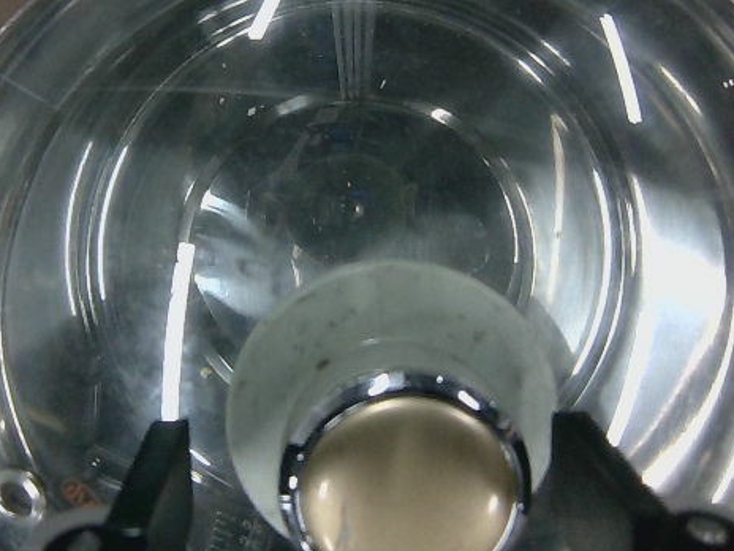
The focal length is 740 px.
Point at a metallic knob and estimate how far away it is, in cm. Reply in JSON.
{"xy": [410, 477], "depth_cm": 12.6}
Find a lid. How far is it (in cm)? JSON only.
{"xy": [122, 186], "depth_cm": 25.1}
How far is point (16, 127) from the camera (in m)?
0.18
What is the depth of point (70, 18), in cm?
17.4
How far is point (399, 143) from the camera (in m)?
0.27
